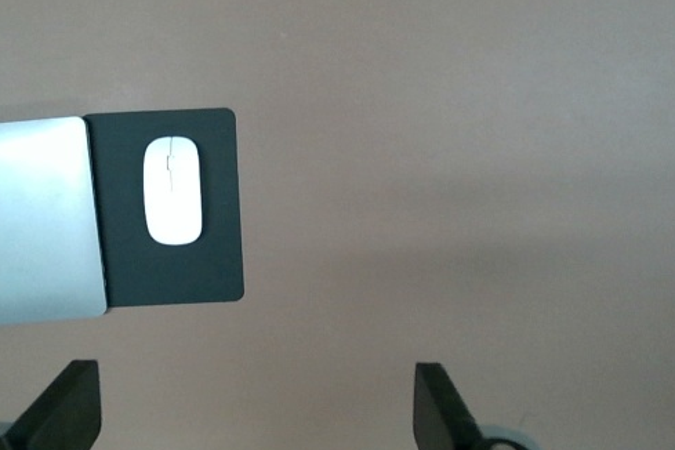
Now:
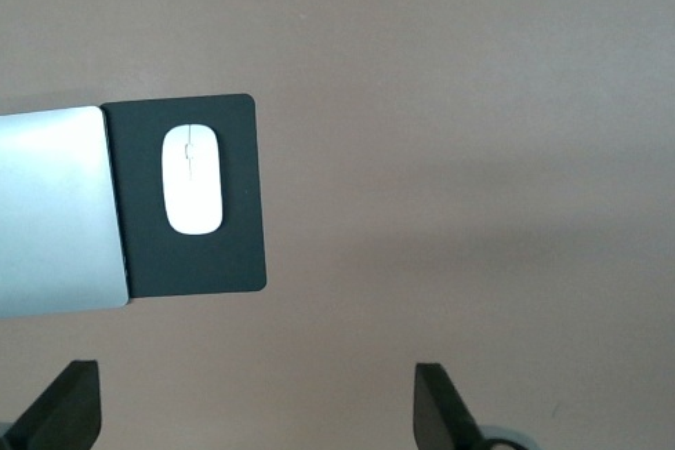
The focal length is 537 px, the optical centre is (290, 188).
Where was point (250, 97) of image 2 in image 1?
[231, 111]
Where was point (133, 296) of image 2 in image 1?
[111, 305]
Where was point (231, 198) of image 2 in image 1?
[210, 209]
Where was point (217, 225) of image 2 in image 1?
[196, 236]
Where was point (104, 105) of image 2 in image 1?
[86, 116]
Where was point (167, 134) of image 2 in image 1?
[149, 146]
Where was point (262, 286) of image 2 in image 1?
[240, 296]
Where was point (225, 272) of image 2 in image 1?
[204, 282]
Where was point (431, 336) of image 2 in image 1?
[403, 346]
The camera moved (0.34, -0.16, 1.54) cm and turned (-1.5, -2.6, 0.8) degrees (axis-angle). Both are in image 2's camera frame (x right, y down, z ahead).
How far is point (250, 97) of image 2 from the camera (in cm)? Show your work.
Same point in image 1: (231, 111)
Lens distortion: small
Without the rotation = (231, 111) rotated by (1.5, 2.6, -0.8) degrees = (254, 98)
Disparity in x = 254 - 250 = 4 px, too small to triangulate
Estimated depth ≈ 55.0 cm
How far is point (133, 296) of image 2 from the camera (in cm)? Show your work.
Same point in image 1: (111, 305)
Lens distortion: small
Without the rotation = (111, 305) rotated by (1.5, 2.6, -0.8) degrees = (140, 291)
Disparity in x = 140 - 133 = 7 px, too small to triangulate
Estimated depth ≈ 57.5 cm
